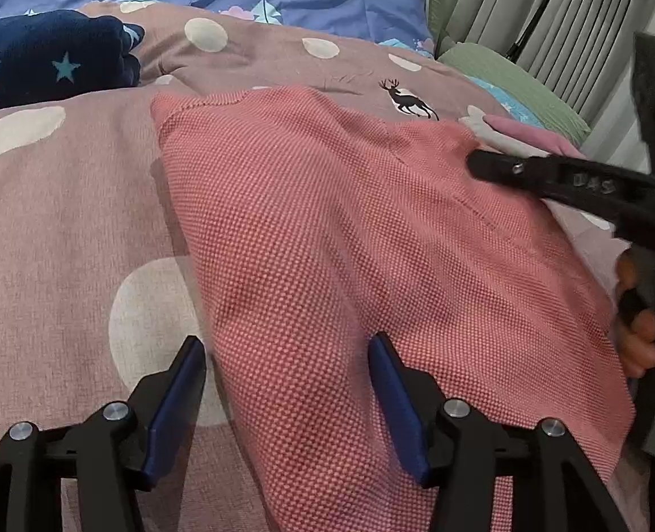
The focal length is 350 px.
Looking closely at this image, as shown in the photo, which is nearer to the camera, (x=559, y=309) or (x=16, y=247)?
(x=16, y=247)

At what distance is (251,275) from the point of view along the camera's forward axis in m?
0.097

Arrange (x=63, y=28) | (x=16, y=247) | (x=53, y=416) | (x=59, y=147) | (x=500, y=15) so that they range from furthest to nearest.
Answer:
(x=500, y=15) → (x=63, y=28) → (x=59, y=147) → (x=16, y=247) → (x=53, y=416)

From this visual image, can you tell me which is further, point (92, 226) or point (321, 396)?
point (92, 226)

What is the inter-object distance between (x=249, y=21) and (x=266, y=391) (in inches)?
22.91

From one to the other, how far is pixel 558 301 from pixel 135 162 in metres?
0.220

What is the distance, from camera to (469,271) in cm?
13.8

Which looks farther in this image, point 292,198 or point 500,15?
point 500,15

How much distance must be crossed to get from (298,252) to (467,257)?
8.2 centimetres

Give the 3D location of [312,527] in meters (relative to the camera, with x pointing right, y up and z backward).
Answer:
(-0.002, -0.067, -0.071)

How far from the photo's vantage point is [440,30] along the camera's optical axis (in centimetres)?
108.5

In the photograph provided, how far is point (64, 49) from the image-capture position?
0.183 meters

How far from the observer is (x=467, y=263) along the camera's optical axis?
0.141m

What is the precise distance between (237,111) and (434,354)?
124 mm

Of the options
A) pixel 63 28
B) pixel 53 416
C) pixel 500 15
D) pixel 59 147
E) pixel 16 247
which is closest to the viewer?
pixel 53 416

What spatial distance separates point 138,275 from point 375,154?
0.121 meters

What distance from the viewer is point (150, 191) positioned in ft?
0.452

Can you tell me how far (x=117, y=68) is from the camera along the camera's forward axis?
22.7 cm

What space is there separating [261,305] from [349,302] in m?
0.028

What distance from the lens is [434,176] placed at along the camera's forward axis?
170mm

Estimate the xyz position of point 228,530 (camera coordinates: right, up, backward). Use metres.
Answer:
(-0.026, -0.077, -0.076)

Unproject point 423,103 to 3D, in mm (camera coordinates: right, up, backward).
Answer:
(162, 261, -511)

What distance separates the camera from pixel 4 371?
0.070 metres
